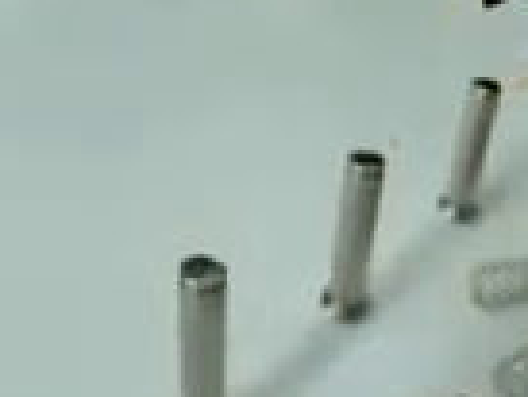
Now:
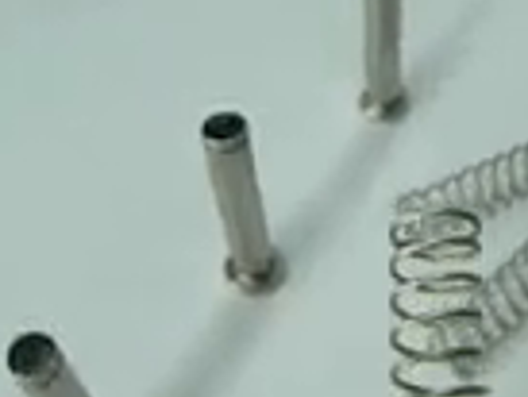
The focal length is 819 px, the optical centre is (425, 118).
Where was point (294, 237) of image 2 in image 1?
[383, 285]
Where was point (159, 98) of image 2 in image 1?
[264, 170]
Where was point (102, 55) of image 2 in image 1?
[213, 130]
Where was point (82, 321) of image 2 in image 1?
hidden
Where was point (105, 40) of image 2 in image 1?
[216, 120]
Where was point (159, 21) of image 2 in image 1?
[265, 116]
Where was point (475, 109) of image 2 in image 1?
out of view
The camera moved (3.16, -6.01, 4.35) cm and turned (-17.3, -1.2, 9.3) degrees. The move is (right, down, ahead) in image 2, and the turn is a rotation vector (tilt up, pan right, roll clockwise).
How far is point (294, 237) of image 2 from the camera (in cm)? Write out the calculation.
Match in image 1: (383, 285)
Lens distortion: small
Corrected for the turn = (383, 285) rotated by (17.3, 1.2, -9.3) degrees = (408, 39)
Disparity in y = 39 - 237 = -198 px
Pixels from centre = 39 - 118 = -79 px
Depth = (focal length × move down - pixels from centre × move ahead) / disparity = (819 × (-6.01) - (-79) × 4.35) / (-198) = (-4922.19 - (-343.65)) / (-198) = -4578.54 / (-198) = 23.1 cm
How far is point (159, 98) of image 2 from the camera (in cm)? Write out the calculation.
Match in image 1: (264, 170)
Lens distortion: too large to triangulate
Estimated depth ≈ 27.9 cm
